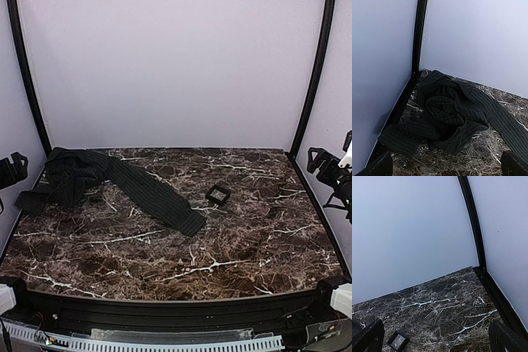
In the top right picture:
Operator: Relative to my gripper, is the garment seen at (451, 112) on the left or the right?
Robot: right
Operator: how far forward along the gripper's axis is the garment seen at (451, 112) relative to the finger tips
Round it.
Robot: around 29 cm
